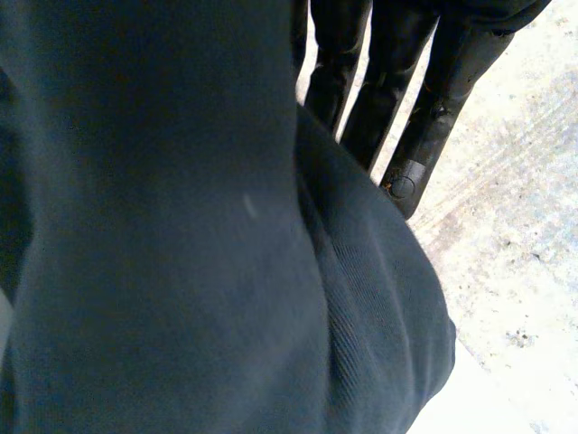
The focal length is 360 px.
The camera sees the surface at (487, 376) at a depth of 51.8cm.
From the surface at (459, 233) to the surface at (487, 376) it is 21.4cm.
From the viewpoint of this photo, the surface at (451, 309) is 55.9cm away.
